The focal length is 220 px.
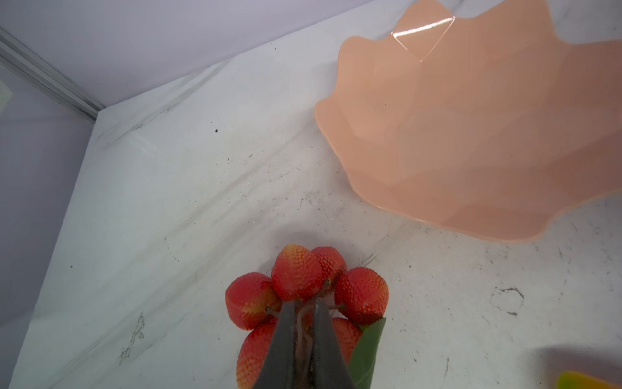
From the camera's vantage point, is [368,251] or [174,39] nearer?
[368,251]

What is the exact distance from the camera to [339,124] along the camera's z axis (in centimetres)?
23.2

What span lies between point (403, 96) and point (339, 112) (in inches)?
3.54

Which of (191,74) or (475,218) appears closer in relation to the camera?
(475,218)

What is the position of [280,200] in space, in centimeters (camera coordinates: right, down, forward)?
(-3.2, 1.0, 26.8)

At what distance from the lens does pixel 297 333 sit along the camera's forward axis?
0.08 metres

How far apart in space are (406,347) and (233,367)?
16.0 cm

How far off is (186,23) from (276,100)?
0.751ft

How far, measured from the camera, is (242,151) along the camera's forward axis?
1.032ft

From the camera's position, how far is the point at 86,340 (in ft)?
0.85

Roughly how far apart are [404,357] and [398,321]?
0.080ft

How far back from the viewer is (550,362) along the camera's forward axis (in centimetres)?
16.0

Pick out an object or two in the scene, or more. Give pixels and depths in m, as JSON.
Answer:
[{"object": "fruit bowl", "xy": [472, 135], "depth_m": 0.232}]

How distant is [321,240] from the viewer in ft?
0.78

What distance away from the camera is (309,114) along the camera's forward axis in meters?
0.31

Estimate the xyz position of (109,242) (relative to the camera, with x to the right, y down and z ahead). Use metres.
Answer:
(-0.279, 0.068, 0.311)

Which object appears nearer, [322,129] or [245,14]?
[322,129]

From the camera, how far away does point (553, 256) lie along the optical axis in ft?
0.60
